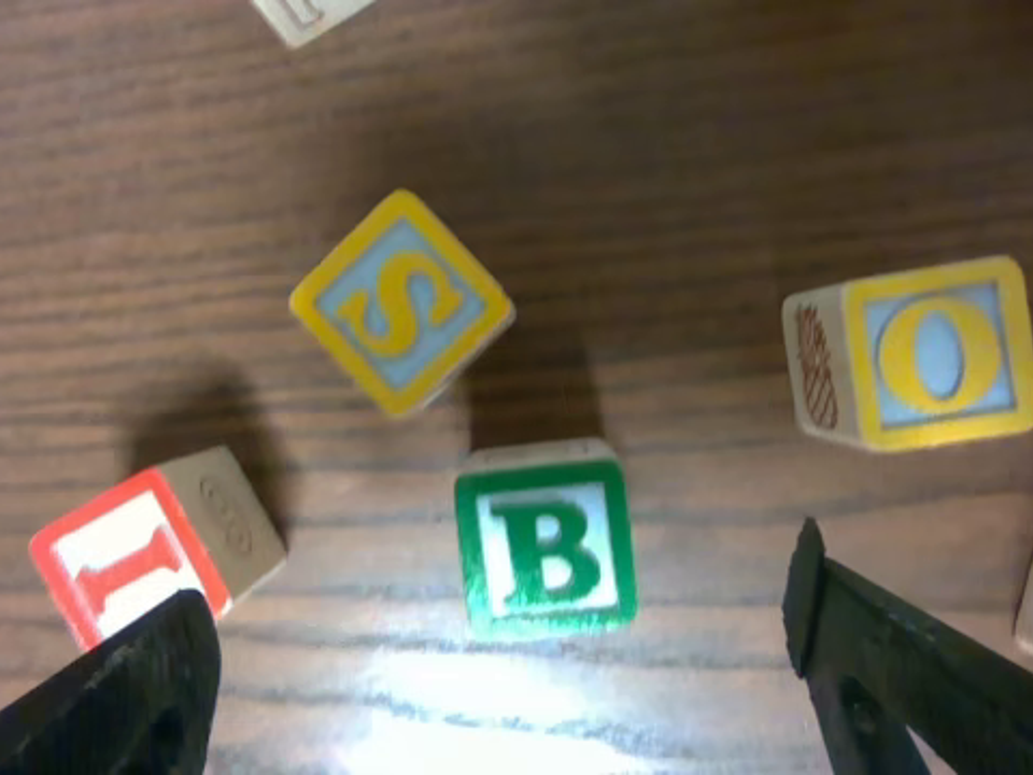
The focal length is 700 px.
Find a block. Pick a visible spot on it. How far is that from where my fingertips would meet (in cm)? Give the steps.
Where the fingertips would meet: pixel (484, 641), depth ≈ 9.5 cm
Block: pixel (399, 302), depth ≈ 12.2 cm
Forward = object depth − fingertip depth = 12.2 − 9.5 = 2.7 cm
Right of the fingertips ≈ -1.5 cm
Down from the fingertips ≈ -4.9 cm
Distance = √(forward² + right² + down²) = √(2.7² + (-1.5)² + (-4.9)²) = 5.8 cm
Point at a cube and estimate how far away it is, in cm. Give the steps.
Pixel: (543, 519)
Edges: (462, 549), (629, 532)
Size in pixels = √((629 − 462)² + (549 − 532)²) = 168 px
Actual size ≈ 2.9 cm
Depth = focal length × actual size / size in pixels = 700 × 2.9 / 168 = 12.1 cm
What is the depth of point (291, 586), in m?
0.156
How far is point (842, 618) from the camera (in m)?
0.086
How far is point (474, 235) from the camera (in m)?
0.151
